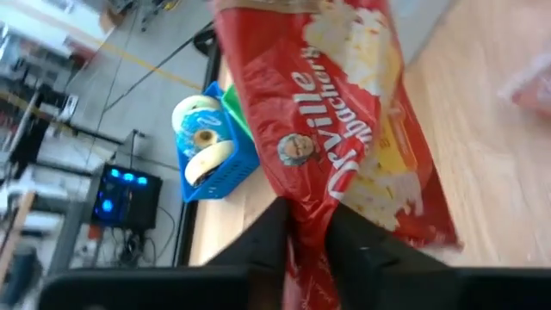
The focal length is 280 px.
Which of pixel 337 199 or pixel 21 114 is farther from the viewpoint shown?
pixel 21 114

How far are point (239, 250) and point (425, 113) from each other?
0.791 feet

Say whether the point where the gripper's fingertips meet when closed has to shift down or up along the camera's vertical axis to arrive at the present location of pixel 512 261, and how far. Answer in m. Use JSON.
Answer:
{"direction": "down", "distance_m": 0.049}

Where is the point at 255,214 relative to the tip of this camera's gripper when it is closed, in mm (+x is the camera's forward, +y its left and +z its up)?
(244, 39, -53)

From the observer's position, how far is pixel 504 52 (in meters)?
0.222

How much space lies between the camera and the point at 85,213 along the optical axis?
212.0cm

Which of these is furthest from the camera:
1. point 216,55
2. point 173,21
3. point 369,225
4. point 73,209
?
point 173,21

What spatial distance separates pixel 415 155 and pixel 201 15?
3.479 m

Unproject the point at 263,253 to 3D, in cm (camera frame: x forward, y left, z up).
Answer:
(6.3, 0.3, -2.2)

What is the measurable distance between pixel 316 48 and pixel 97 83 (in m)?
6.293

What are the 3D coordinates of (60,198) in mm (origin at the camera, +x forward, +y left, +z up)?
(2172, 1709, -320)

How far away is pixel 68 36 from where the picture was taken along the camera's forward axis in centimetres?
539.0

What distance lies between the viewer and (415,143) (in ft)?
0.401

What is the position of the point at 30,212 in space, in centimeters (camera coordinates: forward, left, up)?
(207.2, 185.7, -40.9)

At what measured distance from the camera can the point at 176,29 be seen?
3.495 m

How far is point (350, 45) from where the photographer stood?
111 millimetres

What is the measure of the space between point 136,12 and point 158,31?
158.7 cm

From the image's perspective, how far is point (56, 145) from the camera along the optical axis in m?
3.147

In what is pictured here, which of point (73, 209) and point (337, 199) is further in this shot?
point (73, 209)

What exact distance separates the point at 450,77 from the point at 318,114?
20.7 centimetres

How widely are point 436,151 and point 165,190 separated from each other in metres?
2.347

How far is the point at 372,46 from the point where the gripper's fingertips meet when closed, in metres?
0.070

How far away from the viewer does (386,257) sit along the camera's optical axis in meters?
0.061

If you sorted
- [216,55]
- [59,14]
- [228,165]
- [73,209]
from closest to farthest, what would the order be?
[228,165]
[216,55]
[73,209]
[59,14]

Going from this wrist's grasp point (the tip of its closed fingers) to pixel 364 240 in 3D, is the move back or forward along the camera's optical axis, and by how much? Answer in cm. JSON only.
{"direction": "back", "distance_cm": 4.0}

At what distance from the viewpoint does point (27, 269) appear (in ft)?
8.545
